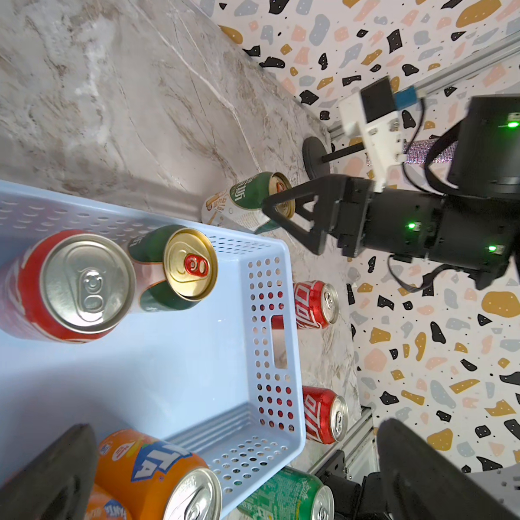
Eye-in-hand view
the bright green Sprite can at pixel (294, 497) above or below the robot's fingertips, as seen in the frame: below
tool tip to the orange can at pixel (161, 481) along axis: 5.3 cm
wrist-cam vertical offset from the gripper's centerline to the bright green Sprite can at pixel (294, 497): down by 27.1 cm
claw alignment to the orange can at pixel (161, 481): left by 5.0 cm, then down by 11.8 cm
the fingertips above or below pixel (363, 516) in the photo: above
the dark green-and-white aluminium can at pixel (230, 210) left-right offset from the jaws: left by 0.6 cm
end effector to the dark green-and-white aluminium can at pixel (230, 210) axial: 27.7 cm
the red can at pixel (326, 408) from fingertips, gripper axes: right by 11.7 cm, then down by 23.0 cm, then forward by 19.8 cm
